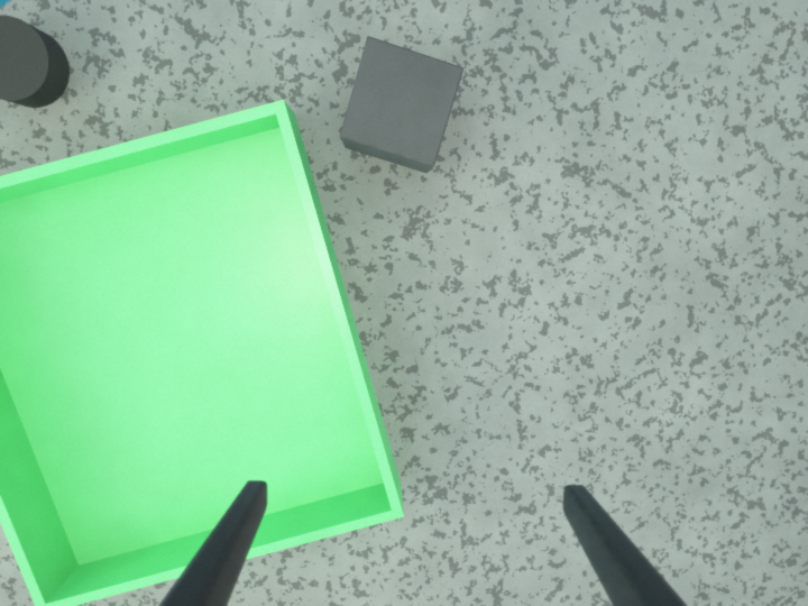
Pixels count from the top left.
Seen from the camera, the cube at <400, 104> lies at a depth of 286 mm.
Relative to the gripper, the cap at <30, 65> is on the left.
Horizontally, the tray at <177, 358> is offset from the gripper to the left.
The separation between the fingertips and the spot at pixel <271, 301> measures 260 mm.
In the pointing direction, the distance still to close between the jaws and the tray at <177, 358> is 246 mm.
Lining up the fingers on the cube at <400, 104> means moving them 1 mm left and 105 mm up.
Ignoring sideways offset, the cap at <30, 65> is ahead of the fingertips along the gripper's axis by 227 mm.
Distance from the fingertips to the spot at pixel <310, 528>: 260 mm.
